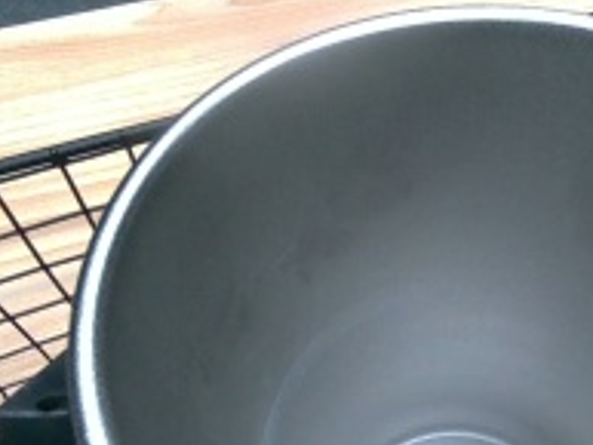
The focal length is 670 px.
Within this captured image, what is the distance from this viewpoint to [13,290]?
213 millimetres

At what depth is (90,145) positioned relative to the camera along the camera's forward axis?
5.42 inches

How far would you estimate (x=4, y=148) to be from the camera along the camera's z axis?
25.1cm

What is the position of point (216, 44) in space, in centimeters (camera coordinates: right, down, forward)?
(-3.0, -7.0, 28.1)

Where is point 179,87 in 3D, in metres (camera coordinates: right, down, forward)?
(-0.042, -0.050, 0.266)

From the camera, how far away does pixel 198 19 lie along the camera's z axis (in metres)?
0.293

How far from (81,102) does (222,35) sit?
0.062 metres

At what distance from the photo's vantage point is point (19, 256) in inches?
8.73

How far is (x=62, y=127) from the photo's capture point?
25.6 cm

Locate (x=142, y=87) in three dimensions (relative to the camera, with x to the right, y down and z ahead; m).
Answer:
(-0.055, -0.050, 0.267)

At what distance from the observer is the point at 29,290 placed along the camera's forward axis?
0.212 metres

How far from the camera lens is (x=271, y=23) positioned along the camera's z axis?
0.288 m

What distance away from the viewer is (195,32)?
0.287 m

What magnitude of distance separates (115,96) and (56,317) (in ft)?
0.313
